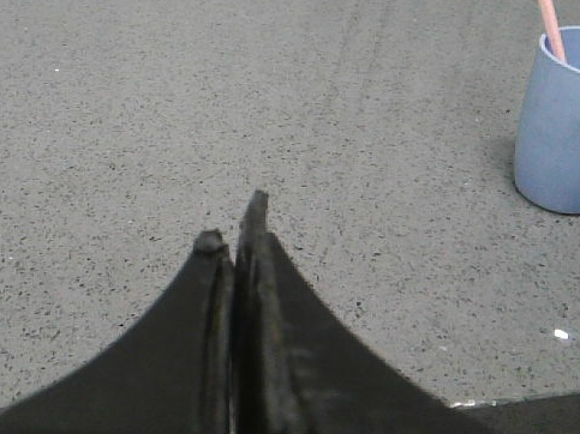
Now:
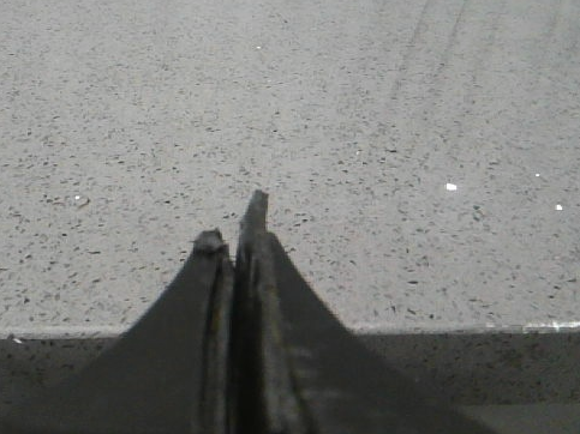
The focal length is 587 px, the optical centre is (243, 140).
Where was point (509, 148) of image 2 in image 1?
[389, 234]
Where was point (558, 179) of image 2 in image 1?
[422, 265]
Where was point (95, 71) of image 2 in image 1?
[50, 176]
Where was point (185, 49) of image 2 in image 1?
[127, 140]
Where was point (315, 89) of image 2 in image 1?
[238, 179]
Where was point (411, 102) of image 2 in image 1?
[316, 188]
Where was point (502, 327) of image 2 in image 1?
hidden
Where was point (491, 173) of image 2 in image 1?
[371, 264]
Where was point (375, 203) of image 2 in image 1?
hidden
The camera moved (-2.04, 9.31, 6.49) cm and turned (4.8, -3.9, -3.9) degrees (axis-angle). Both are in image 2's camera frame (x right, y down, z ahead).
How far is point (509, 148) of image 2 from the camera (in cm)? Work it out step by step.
Match in image 1: (389, 234)
Lens distortion: small
With the camera's turn undone = (389, 234) rotated by (-4.8, 3.9, 3.9) degrees = (427, 299)
Shift in y = 299 - 148 = 151 px
Pixels from centre = 299 - 140 = 159 px
Depth = (focal length * move down - pixels from centre * move ahead) / shift = (587 * 9.31 - 159 * 6.49) / 151 = (5464.97 - 1031.91) / 151 = 4433.06 / 151 = 29.4 cm
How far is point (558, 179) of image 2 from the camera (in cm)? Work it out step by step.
Match in image 1: (422, 265)
Lens distortion: small
With the camera's turn undone = (422, 265) rotated by (-4.8, 3.9, 3.9) degrees = (460, 335)
Shift in y = 335 - 179 = 156 px
Pixels from centre = 335 - 140 = 195 px
Depth = (focal length * move down - pixels from centre * move ahead) / shift = (587 * 9.31 - 195 * 6.49) / 156 = (5464.97 - 1265.55) / 156 = 4199.42 / 156 = 26.9 cm
